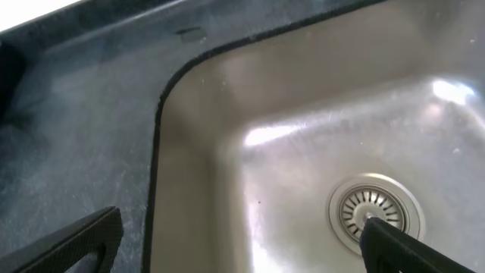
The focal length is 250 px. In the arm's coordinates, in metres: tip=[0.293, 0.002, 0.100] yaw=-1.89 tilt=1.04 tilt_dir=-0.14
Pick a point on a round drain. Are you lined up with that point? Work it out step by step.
Round drain: at (369, 196)
Spot straight below the gripper: (303, 262)
Gap right in the image: about 0.103 m
Gap up in the image: about 0.089 m
Image right, in the arm's axes = (cos(yaw), sin(yaw)) = (cos(-1.89), sin(-1.89)) = (-0.314, -0.949)
Image up, in the arm's axes = (-sin(yaw), cos(yaw)) = (0.949, -0.314)
Move = gap right * image right + gap up * image up = 0.103 * (-0.314, -0.949) + 0.089 * (0.949, -0.314) = (0.052, -0.126) m
Target = tip + move = (0.293, 0.002) + (0.052, -0.126) = (0.345, -0.124) m
Distance to move = sqrt(0.052^2 + (-0.126)^2) = 0.136 m
Lined up (within 0.02 m)? 0.136 >= 0.02, so no
